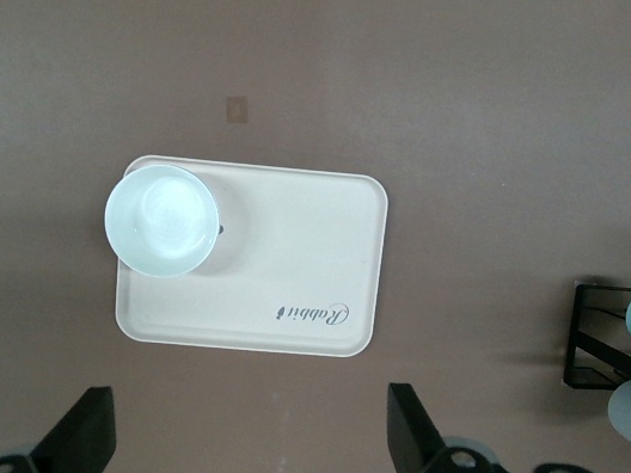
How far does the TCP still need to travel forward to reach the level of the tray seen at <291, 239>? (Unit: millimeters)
389
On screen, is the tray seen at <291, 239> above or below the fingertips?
above
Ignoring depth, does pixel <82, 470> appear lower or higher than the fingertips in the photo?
lower
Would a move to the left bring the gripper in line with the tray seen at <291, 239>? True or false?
false
